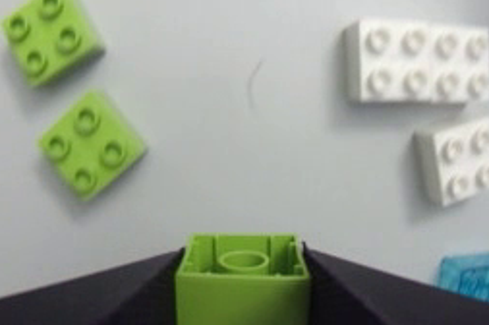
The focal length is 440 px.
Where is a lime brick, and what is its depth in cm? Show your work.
Location: (93, 147)
Edge pixels: (64, 114), (117, 176)
Size in pixels = √((117 - 64)² + (176 - 114)²) = 82 px
Real size ≈ 3.2 cm
Depth = focal length · real size / size in pixels = 440 · 3.2 / 82 = 17.2 cm
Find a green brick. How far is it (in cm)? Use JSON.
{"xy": [244, 275], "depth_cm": 9.9}
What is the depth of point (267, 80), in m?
0.182
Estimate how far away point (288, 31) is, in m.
0.180
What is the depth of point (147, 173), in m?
0.183
